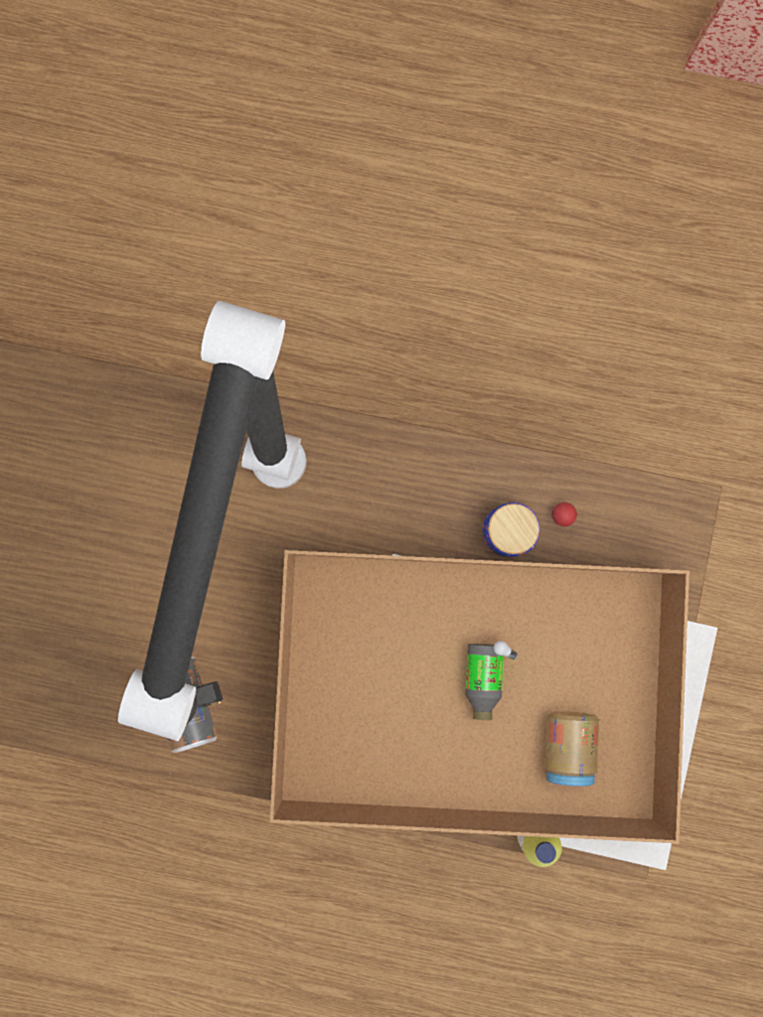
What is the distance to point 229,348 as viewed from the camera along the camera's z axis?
1.345 m

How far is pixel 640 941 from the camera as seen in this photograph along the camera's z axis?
289.5cm

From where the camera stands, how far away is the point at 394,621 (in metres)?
2.079

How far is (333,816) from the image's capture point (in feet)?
6.376

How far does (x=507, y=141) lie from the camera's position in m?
2.991

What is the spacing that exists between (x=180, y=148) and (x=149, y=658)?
1.824 metres

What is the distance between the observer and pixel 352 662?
2.075 m

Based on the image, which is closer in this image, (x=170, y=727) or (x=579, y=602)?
(x=170, y=727)

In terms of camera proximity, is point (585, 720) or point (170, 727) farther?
point (585, 720)

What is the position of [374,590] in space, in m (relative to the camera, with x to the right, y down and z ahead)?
(-0.012, 0.132, 2.081)

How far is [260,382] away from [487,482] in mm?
710

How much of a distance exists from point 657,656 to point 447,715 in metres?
0.349

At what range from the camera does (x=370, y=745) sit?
2068 millimetres

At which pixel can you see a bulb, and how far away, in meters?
(505, 650), 2.004 meters

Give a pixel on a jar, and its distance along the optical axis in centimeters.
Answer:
(571, 748), 198.7 centimeters

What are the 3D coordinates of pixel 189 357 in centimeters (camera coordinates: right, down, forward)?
(-44.1, -34.7, 296.6)

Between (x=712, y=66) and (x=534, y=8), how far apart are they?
16.98 inches

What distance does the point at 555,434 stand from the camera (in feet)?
9.695
